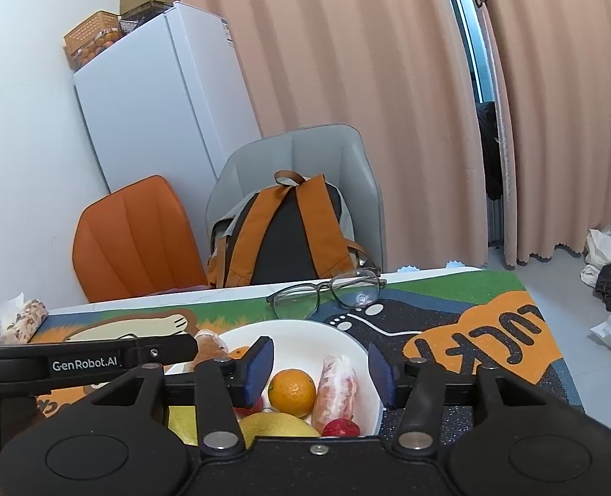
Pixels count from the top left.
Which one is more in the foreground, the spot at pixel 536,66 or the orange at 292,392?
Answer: orange at 292,392
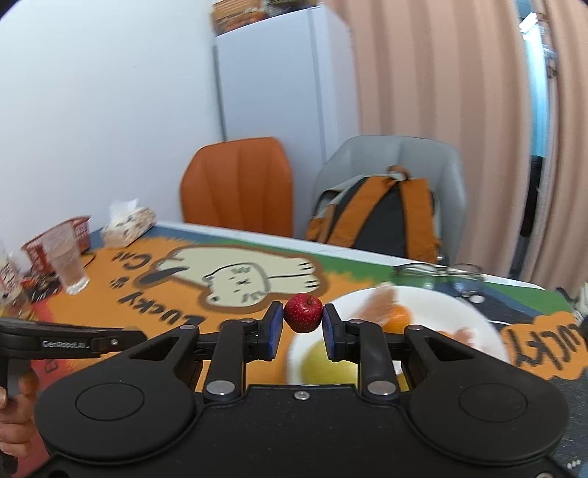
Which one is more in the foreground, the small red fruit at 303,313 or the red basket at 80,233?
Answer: small red fruit
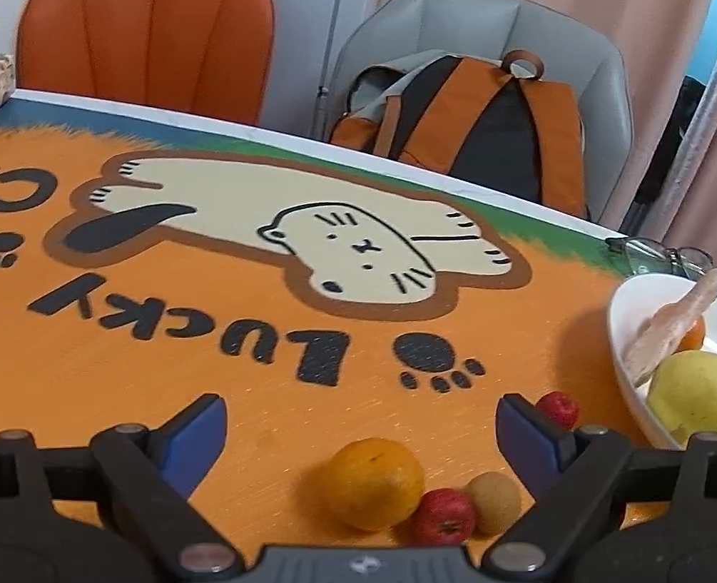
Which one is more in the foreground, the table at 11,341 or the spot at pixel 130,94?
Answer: table at 11,341
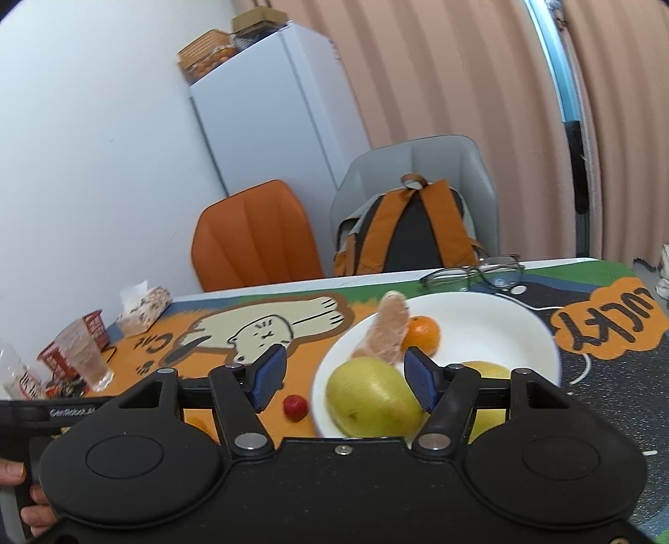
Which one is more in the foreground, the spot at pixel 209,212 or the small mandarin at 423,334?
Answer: small mandarin at 423,334
